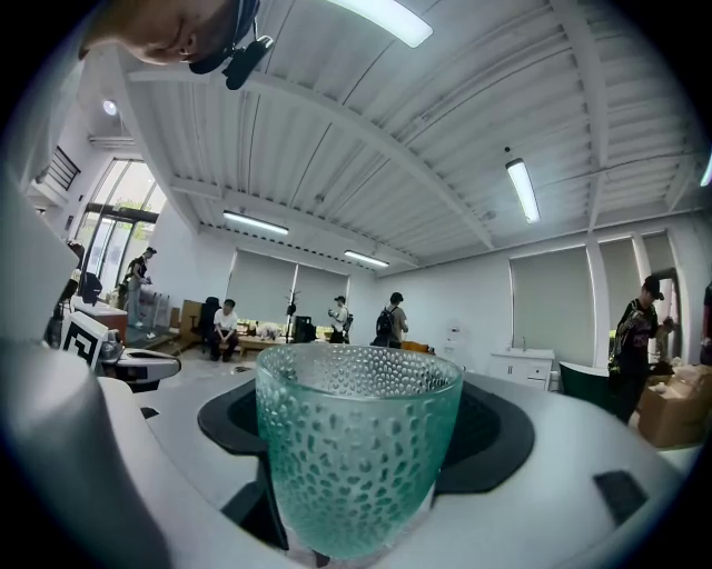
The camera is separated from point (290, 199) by 95.1 in.
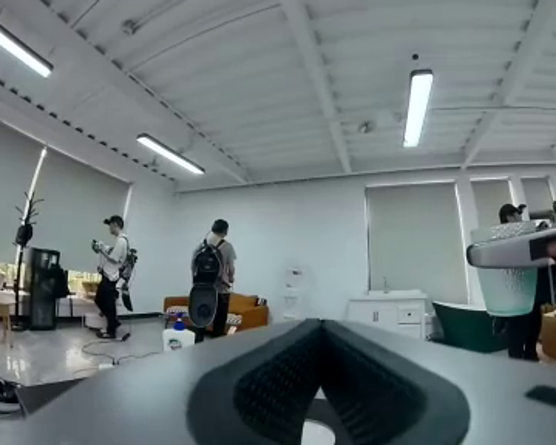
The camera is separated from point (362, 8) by 48.6 in.
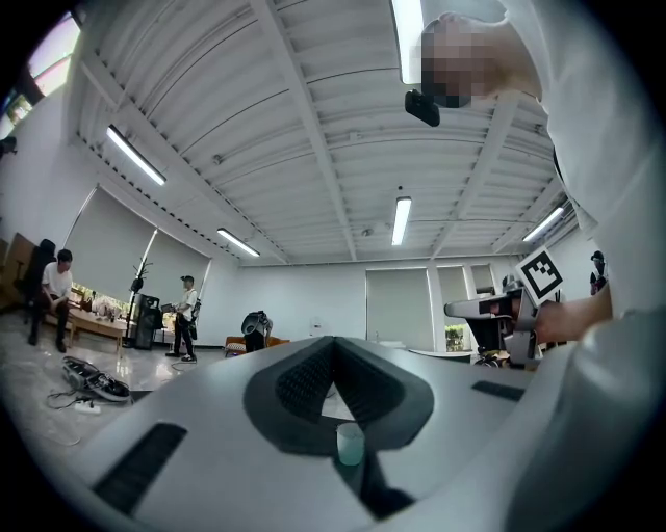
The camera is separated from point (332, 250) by 152.8 in.
